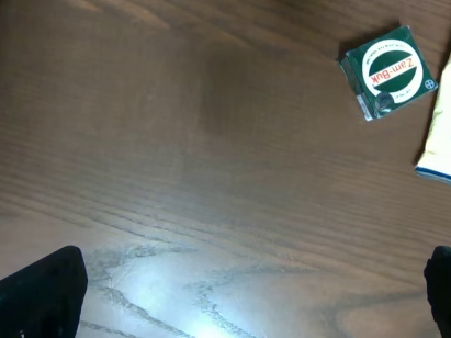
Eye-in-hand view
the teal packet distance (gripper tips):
25.7 centimetres
